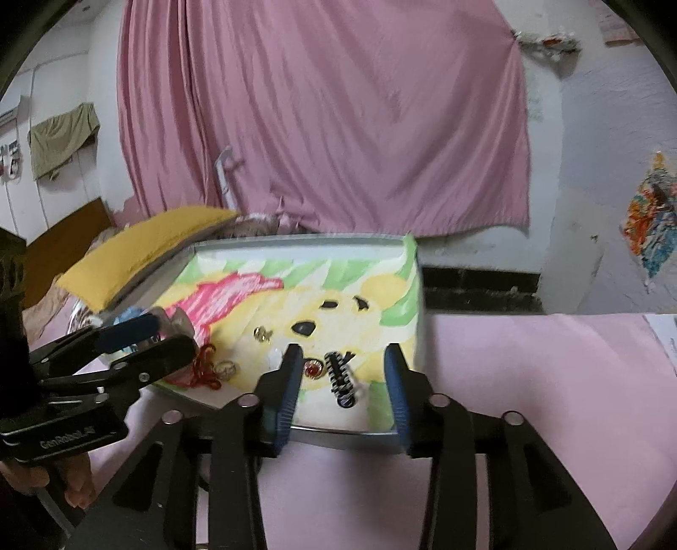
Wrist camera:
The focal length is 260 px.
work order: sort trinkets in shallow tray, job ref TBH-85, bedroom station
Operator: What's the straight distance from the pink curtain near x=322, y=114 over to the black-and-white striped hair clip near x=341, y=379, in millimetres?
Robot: 1194 millimeters.
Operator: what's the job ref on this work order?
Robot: TBH-85
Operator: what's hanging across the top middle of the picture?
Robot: a pink curtain
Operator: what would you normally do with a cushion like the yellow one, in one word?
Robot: rest
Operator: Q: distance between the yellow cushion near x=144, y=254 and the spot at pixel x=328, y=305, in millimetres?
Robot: 562 millimeters.
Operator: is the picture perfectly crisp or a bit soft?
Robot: a bit soft and grainy
